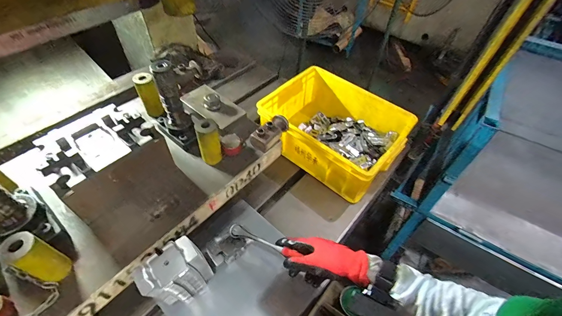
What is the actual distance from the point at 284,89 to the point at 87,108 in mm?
571

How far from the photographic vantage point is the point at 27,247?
0.363 m

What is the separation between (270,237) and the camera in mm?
636

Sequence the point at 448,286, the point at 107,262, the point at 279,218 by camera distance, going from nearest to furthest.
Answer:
the point at 448,286 < the point at 107,262 < the point at 279,218

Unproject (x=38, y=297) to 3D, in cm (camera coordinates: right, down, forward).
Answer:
(-35.8, 20.5, 40.8)

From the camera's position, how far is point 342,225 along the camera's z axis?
658mm

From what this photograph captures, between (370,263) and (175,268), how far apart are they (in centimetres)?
30.4

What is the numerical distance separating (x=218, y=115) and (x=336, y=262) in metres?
0.407

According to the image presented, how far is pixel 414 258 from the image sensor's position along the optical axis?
1479 millimetres

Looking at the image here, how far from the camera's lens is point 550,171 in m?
1.134

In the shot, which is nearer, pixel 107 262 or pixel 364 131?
pixel 107 262

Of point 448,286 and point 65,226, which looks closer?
point 448,286

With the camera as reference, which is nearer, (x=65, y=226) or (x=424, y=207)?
(x=65, y=226)

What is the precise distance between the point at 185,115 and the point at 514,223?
1.167 meters

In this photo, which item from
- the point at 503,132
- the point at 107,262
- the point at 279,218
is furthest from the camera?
the point at 503,132

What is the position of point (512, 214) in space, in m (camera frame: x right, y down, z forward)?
(0.854, 0.208, 1.023)

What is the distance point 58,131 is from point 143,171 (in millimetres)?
160

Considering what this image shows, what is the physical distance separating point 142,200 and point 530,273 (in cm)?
117.5

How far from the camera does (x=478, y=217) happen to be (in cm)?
100.0

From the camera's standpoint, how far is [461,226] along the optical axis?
0.974 m

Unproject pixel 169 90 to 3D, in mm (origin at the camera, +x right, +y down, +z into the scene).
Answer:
(-209, -127, 519)

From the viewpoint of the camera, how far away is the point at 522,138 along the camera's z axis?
4.100 feet

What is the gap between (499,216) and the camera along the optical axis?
101.1cm
